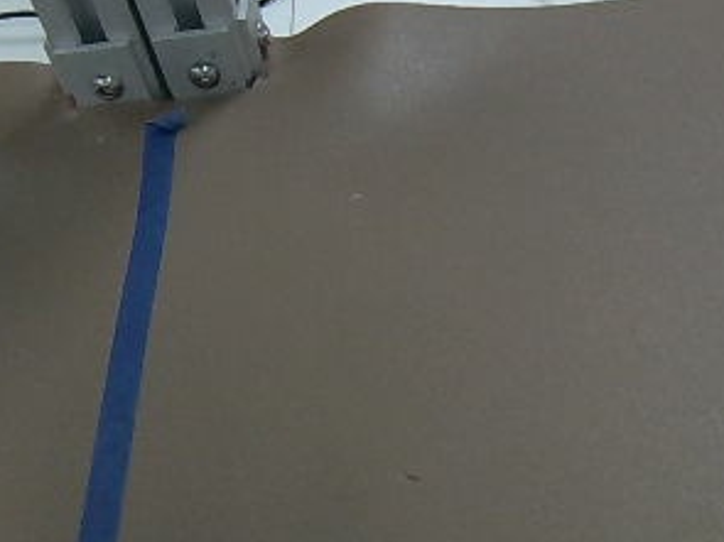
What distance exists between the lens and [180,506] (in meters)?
0.288

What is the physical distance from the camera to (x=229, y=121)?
0.390 metres

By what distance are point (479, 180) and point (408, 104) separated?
0.046 meters

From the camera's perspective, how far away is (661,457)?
0.270 metres

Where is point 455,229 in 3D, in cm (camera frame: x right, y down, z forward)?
(2.8, -1.2, 33.9)

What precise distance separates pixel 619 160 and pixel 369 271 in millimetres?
86

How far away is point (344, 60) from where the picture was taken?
39.9cm

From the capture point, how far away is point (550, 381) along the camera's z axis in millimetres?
293

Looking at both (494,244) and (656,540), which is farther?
(494,244)

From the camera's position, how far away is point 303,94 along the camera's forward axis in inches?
15.46

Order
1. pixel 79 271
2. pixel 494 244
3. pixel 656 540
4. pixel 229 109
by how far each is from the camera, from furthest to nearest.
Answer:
pixel 229 109, pixel 79 271, pixel 494 244, pixel 656 540

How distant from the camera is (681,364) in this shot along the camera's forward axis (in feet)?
0.947

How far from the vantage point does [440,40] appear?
40.0 centimetres

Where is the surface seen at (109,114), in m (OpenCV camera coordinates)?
(-0.085, -0.053, 0.401)

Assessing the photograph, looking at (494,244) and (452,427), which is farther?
(494,244)

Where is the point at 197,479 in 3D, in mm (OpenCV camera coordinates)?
(-42, 53, 293)

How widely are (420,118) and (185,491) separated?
5.97 inches

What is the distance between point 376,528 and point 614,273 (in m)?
0.101

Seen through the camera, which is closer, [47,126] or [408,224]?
[408,224]

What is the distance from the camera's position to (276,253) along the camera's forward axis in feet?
1.136

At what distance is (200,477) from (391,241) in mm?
93

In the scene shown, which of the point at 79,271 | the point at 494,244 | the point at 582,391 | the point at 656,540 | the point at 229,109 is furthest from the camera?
the point at 229,109
